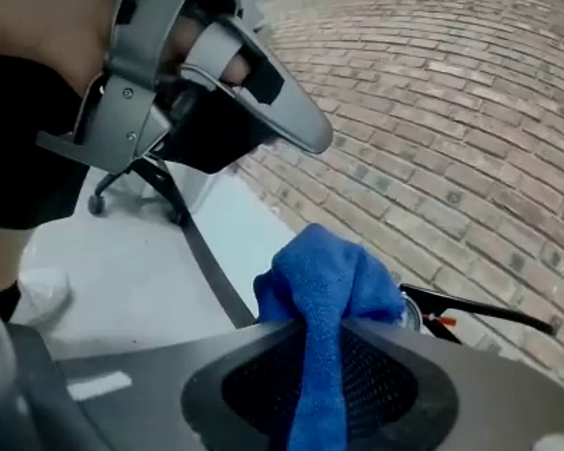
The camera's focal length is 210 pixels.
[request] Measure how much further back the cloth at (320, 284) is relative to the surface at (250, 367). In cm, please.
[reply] 3.7
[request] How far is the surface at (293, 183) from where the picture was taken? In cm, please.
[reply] 68.4
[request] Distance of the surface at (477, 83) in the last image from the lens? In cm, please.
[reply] 35.7
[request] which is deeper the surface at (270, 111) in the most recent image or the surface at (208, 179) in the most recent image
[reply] surface at (208, 179) in the most recent image
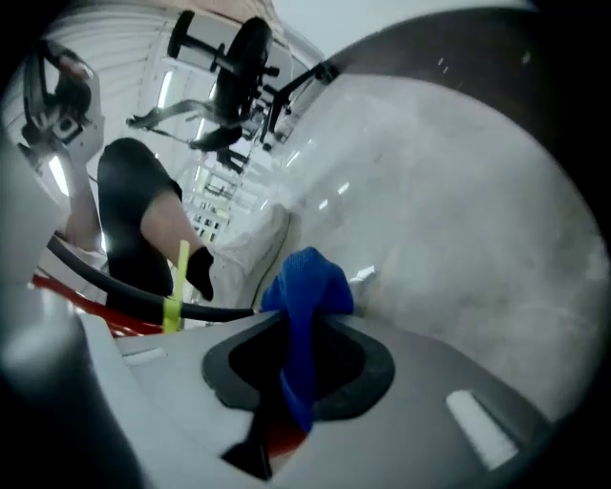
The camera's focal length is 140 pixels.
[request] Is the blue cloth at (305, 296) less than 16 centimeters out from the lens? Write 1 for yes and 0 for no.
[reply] 1
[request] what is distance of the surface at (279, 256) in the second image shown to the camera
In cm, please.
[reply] 26.2
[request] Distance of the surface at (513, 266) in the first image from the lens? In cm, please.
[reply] 26.6
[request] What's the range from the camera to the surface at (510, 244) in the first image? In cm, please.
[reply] 27.7
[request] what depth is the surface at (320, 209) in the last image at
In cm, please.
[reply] 21.0
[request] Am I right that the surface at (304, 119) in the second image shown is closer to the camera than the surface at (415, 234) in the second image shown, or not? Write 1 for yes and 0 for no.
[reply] 0
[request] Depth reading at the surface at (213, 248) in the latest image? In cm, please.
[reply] 27.0
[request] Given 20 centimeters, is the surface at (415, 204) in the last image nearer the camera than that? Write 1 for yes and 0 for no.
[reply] 1
